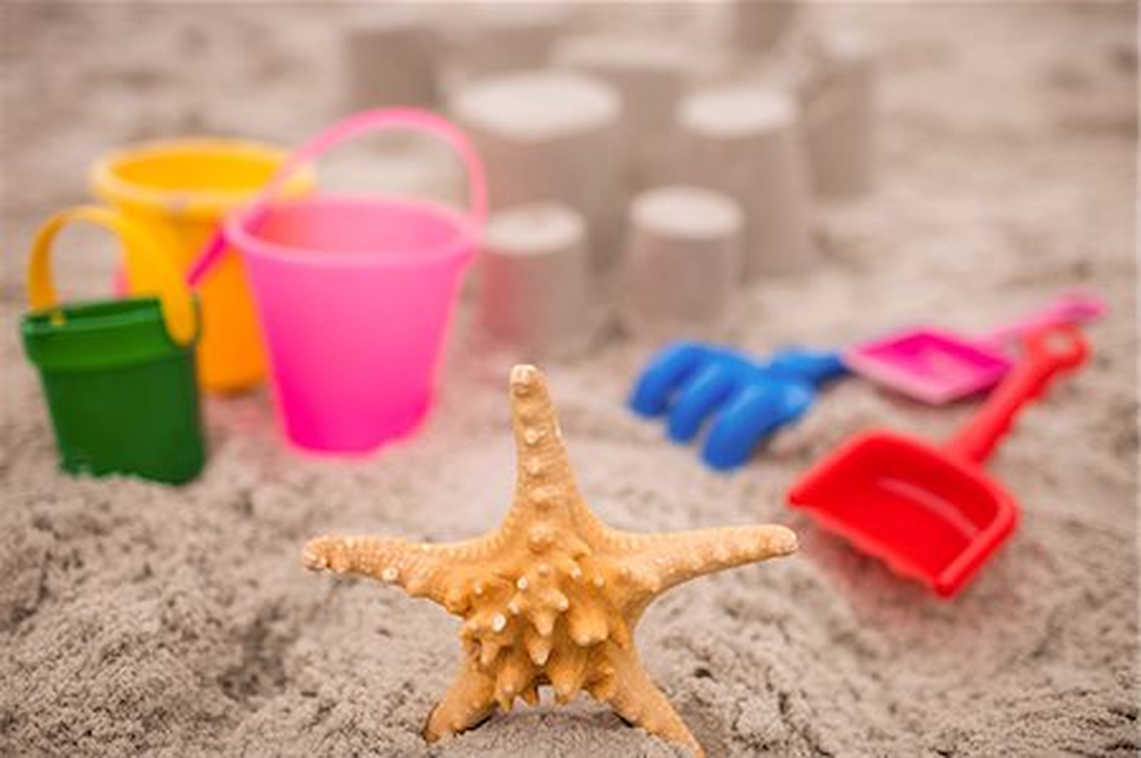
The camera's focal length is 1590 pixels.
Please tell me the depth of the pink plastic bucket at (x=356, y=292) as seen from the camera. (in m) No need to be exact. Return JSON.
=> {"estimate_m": 0.88}
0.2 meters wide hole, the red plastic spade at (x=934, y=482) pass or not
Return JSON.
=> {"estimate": true}
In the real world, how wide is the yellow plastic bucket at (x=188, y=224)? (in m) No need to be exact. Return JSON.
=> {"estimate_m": 0.16}
